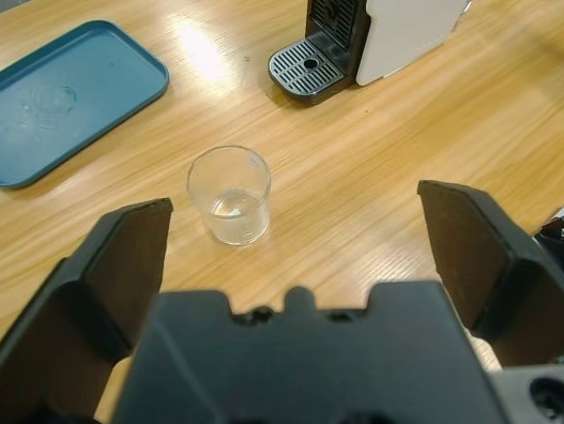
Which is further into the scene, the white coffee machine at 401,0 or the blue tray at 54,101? The blue tray, by depth.
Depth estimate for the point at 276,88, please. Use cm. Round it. It's about 43 centimetres away.
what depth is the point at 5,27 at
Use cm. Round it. The point at 5,27 sits about 46 centimetres away.
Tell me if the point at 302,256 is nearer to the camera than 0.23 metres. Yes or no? No
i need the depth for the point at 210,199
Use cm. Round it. Around 34 centimetres.
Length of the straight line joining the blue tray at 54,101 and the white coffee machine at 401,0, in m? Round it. Just about 0.42 metres.
